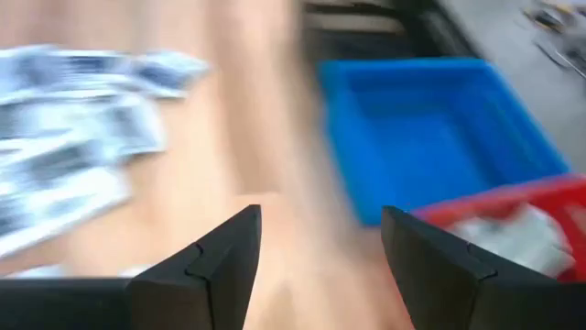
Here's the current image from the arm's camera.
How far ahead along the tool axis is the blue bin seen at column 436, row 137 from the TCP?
166 mm
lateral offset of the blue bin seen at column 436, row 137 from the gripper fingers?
Right 118 mm
